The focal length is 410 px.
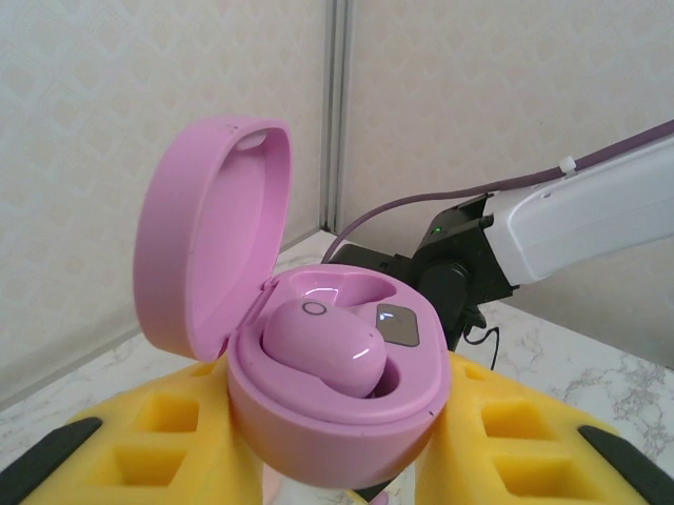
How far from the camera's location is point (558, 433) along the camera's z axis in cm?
6.2

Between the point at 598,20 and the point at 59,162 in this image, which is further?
the point at 598,20

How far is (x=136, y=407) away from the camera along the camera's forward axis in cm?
6.7

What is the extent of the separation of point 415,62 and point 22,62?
54.6 cm

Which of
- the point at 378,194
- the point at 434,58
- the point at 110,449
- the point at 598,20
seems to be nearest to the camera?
the point at 110,449

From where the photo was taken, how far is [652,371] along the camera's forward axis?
56.4cm

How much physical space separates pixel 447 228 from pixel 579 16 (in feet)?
1.437

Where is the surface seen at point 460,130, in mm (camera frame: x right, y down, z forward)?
(213, -203, 690)

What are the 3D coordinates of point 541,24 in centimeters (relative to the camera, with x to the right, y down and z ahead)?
(28.6, -31.3, 56.1)

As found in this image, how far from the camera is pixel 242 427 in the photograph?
2.76 inches

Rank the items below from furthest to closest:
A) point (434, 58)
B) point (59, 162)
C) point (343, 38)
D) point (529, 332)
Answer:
point (343, 38)
point (434, 58)
point (529, 332)
point (59, 162)

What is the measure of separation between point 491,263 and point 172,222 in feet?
0.859

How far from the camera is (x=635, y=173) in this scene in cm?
23.3

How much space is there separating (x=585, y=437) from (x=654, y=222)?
238 mm

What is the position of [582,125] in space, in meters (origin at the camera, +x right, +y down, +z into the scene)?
(0.353, -0.180, 0.580)

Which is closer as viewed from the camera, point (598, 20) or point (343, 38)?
point (598, 20)

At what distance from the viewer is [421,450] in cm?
7.1

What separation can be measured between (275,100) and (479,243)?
0.511 metres

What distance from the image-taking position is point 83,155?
463 mm

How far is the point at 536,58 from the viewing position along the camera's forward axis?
0.581m

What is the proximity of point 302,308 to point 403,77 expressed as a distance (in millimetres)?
723

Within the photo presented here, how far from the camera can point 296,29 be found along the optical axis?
0.668m

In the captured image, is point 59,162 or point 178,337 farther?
point 59,162
